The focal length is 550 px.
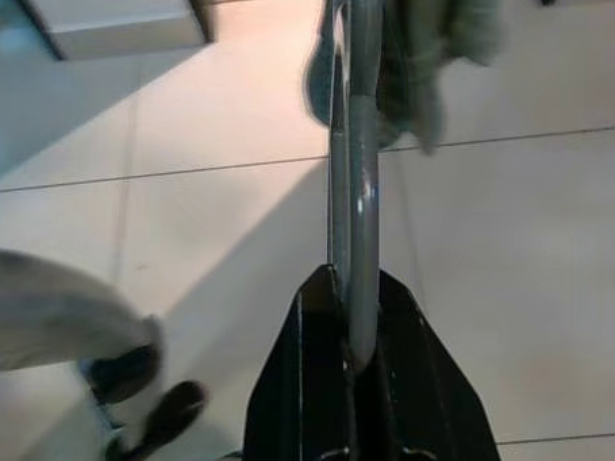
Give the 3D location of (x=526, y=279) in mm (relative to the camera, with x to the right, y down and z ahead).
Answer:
(347, 78, 890)

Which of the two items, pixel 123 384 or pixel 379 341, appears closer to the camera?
pixel 379 341

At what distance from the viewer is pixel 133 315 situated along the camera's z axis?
1.944 ft

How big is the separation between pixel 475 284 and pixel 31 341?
65.8 centimetres

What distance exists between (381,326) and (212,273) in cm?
87.4

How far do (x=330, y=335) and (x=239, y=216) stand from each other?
0.907 metres

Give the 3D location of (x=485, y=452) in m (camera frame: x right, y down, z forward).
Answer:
(0.021, 0.027, 0.068)

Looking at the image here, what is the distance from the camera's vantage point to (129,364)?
1.994ft

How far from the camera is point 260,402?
2.72 inches

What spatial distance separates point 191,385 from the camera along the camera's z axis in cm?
85.6

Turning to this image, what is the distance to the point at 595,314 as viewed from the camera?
868 millimetres

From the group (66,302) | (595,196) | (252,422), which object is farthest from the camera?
(595,196)

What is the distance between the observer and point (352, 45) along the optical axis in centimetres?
7.3

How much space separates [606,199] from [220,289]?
663mm

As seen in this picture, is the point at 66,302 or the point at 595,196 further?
the point at 595,196

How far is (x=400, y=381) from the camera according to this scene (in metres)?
0.070

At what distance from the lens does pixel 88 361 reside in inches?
23.09

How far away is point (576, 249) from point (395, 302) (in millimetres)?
918

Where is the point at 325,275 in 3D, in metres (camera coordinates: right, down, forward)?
(0.002, 0.007, 0.089)

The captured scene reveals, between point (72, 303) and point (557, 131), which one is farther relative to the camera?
point (557, 131)

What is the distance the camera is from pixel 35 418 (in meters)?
0.876

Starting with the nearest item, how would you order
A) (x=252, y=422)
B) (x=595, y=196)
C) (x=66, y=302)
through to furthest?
(x=252, y=422) → (x=66, y=302) → (x=595, y=196)

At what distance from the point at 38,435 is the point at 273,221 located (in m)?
0.506
